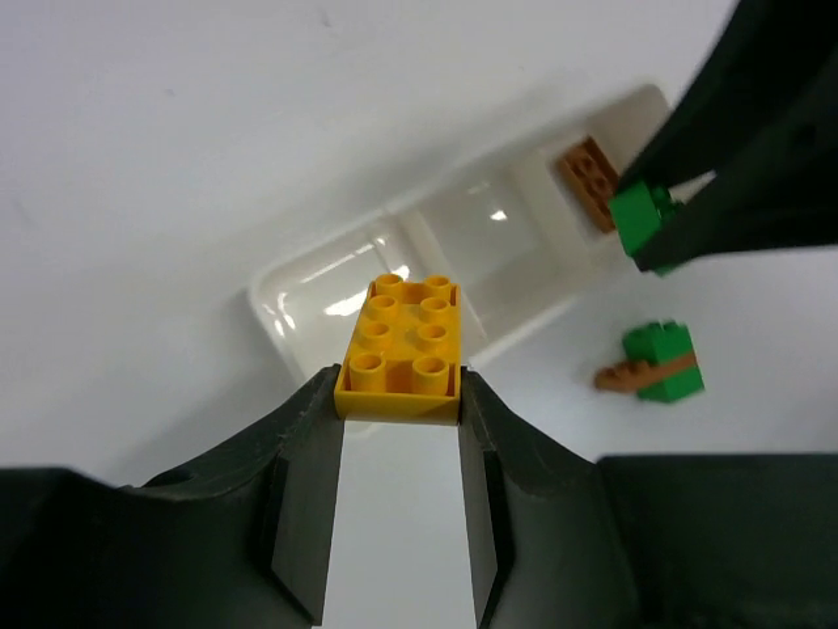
Looking at the green lego at 656,343 and the yellow lego at 400,370, the camera sits closer to the yellow lego.
As far as I can tell, the reddish-brown lego at 583,167 is 35.7cm from the camera.
The yellow lego at 400,370 measures 3.0cm across.
Measured point to point, the reddish-brown lego at 583,167 and the green lego at 656,343 are 13.1cm apart.
